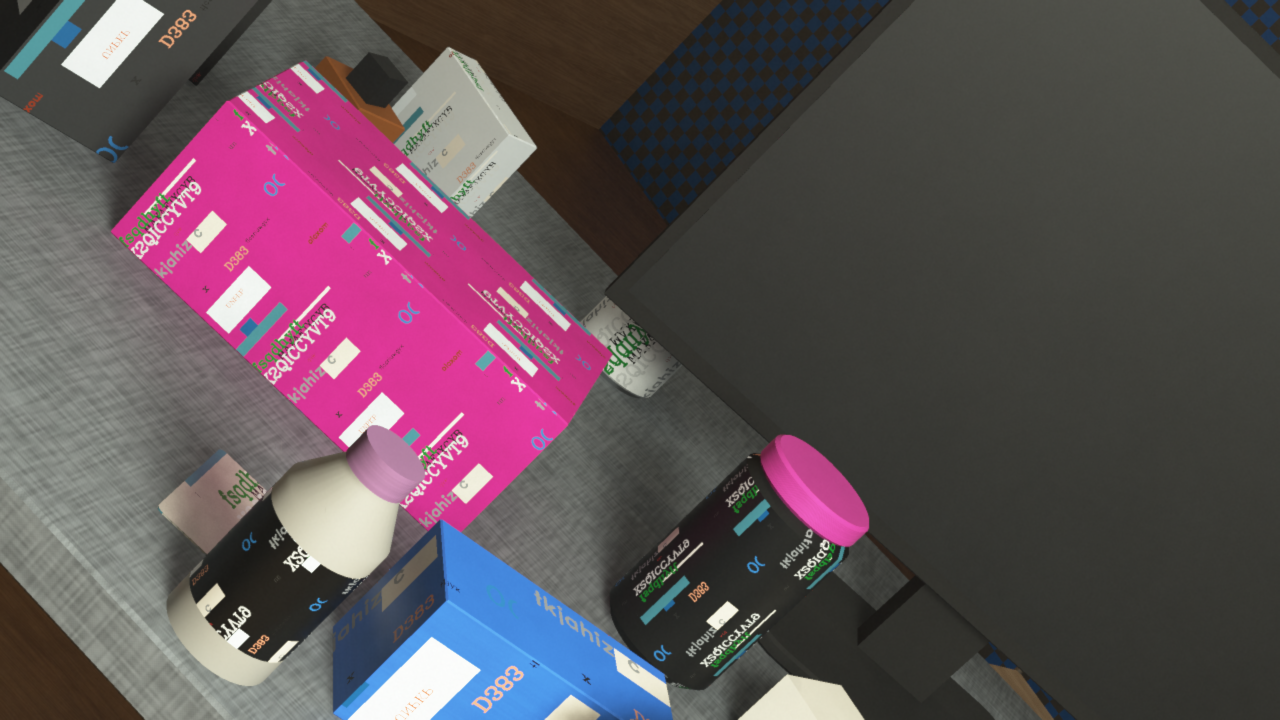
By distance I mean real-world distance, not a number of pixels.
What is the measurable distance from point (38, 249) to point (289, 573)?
0.858ft

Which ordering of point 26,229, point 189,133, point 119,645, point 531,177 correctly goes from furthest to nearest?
point 531,177 > point 189,133 > point 26,229 > point 119,645

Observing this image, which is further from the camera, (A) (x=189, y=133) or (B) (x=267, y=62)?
(B) (x=267, y=62)

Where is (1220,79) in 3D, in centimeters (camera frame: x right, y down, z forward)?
(32.4, -15.6, 141.5)

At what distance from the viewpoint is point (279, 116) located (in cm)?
124.7

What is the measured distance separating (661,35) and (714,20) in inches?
4.47

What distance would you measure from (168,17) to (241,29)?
7.56 inches

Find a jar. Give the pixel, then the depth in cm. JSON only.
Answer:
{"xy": [738, 563], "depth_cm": 130.0}

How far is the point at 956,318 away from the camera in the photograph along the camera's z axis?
1474 mm

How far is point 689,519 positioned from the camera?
1327mm

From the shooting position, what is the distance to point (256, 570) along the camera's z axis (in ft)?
3.28

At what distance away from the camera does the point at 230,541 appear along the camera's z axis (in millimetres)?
1011

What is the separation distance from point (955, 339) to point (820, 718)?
0.27 m

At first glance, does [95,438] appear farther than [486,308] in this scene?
No

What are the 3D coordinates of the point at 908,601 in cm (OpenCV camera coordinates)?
(16.4, 14.7, 154.7)

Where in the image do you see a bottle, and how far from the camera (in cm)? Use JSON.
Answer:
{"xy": [294, 557], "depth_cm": 99.3}

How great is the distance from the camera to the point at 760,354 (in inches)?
58.68

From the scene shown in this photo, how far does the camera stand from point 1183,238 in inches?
56.98

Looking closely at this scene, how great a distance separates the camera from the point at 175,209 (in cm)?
123.0
